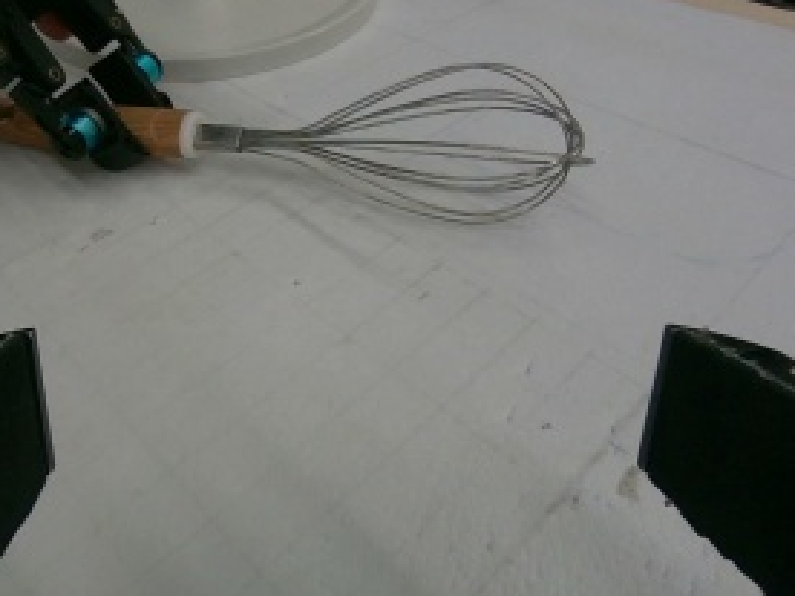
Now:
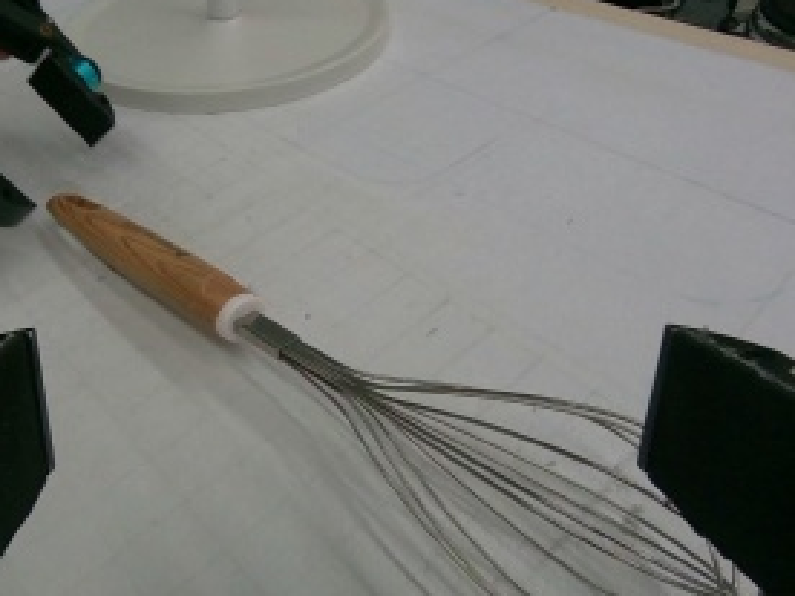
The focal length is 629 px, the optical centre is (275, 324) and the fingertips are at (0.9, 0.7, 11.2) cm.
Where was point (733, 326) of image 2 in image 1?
[731, 285]
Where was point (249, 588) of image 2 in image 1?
[235, 557]
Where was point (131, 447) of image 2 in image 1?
[114, 418]
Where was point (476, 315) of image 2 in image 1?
[468, 278]
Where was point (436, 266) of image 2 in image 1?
[427, 230]
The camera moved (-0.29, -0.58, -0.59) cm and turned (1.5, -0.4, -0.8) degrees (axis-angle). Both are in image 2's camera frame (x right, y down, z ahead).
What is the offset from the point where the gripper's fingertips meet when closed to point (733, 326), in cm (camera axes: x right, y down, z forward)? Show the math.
Same point in image 1: (731, 285)
Lens distortion: small
Without the rotation = (731, 285) rotated by (-1.5, 0.4, 0.8) degrees = (738, 308)
Disparity in y = 308 − 326 = -18 px
Pixels from centre = 308 − 324 = -16 px
Depth = (focal length × move down − pixels from centre × move ahead) ÷ disparity = (629 × (-0.58) − (-16) × (-0.59)) ÷ (-18) = (-364.82 − 9.44) ÷ (-18) = -374.26 ÷ (-18) = 20.8 cm
Right of the camera ≈ 15.3 cm
Down from the camera ≈ 0.1 cm
Offset = (right, down, depth) − fingertips = (15.3, 0.1, 20.8) − (0.9, 0.7, 11.2) = (14.4, -0.6, 9.6) cm
Between the fingers? no
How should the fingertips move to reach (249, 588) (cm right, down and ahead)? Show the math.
Same point in image 1: (235, 557)
Lens distortion: small
Without the rotation = (235, 557) rotated by (-1.5, 0.4, 0.8) degrees = (236, 575)
Disparity in x = 236 − 249 = -13 px
Pixels from centre = 236 − 275 = -39 px
Depth = (focal length × move right − pixels from centre × move ahead) ÷ disparity = (629 × (-0.29) − (-39) × (-0.59)) ÷ (-13) = (-182.41 − 23.01) ÷ (-13) = -205.42 ÷ (-13) = 15.8 cm
Right of the camera = (x − centre x) × depth ÷ focal length = (249 − 275) × 15.8 ÷ 629 = -0.7 cm
Down from the camera = (y − centre y) × depth ÷ focal length = (588 − 324) × 15.8 ÷ 629 = 6.6 cm
Offset = (right, down, depth) − fingertips = (-0.7, 6.6, 15.8) − (0.9, 0.7, 11.2) = (-1.6, 5.9, 4.6) cm
Between the fingers? no
